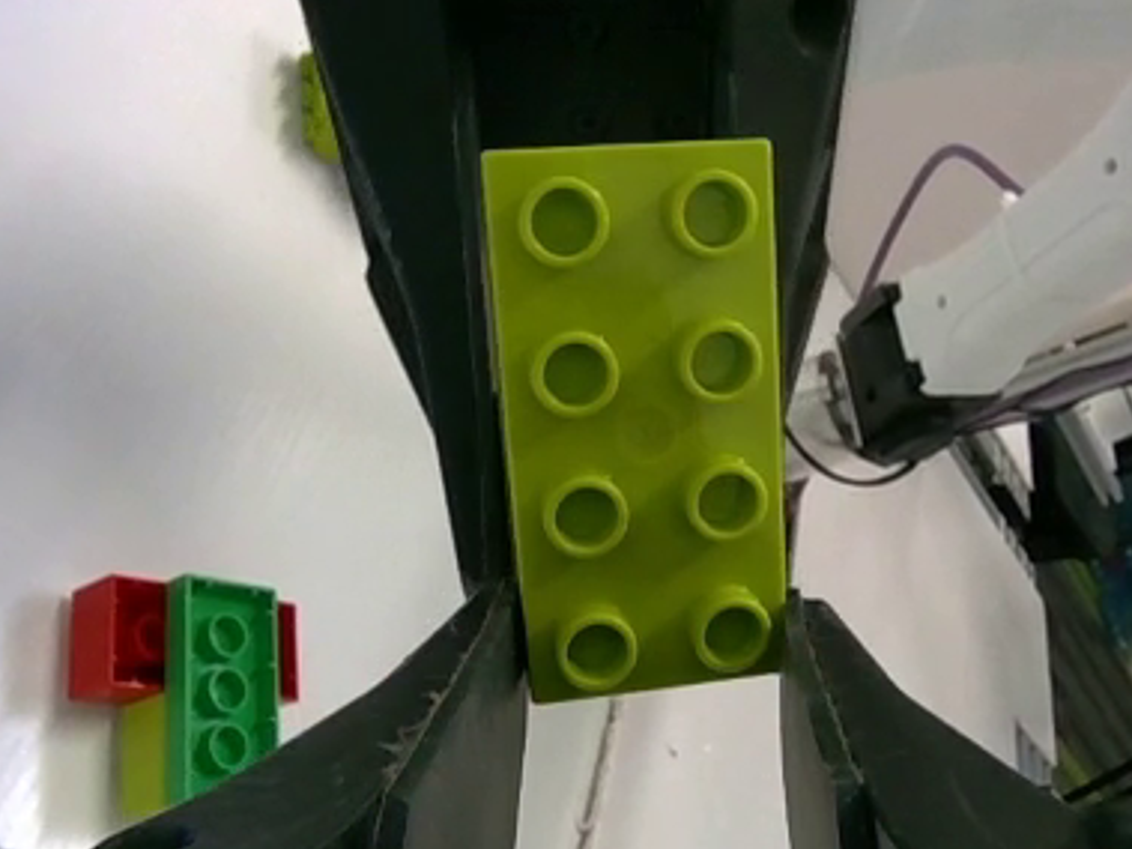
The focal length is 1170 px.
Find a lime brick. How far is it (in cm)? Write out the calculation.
Position in the image: (631, 252)
Edge pixels: (626, 147), (655, 684)
Apparent span = sqrt((655 - 626)**2 + (684 - 147)**2) = 538 px
Actual span ~ 6.1 cm
Depth = focal length * actual span / apparent span = 1170 * 6.1 / 538 = 13.3 cm
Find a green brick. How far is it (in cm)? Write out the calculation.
Position in the image: (222, 626)
Edge pixels: (165, 690), (276, 690)
Apparent span = 276 - 165 = 111 px
Actual span ~ 3.2 cm
Depth = focal length * actual span / apparent span = 1170 * 3.2 / 111 = 33.7 cm
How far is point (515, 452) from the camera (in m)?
0.131
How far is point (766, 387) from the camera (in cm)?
13.3
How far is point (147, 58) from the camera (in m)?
0.416
